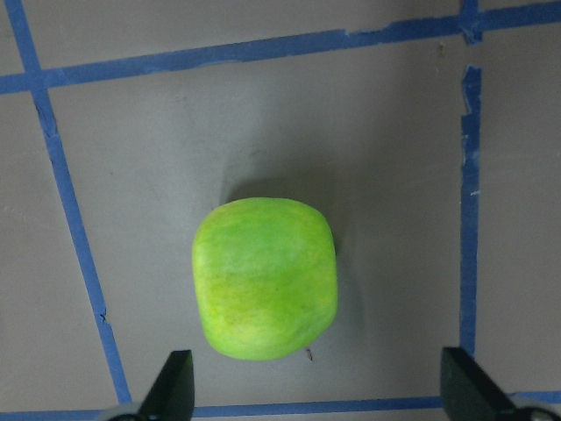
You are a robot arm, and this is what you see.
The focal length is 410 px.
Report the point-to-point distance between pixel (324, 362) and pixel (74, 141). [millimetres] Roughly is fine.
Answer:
212 mm
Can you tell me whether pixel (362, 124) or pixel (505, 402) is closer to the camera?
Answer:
pixel (505, 402)
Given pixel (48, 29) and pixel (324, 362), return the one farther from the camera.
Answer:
pixel (324, 362)
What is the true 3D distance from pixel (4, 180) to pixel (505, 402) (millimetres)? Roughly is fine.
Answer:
280 mm
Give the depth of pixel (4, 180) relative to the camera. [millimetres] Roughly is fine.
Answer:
250 mm
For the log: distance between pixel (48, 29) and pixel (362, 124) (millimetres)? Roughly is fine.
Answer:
179 mm
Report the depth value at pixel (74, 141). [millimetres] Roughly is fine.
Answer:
239 mm
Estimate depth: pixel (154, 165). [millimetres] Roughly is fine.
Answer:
240 mm
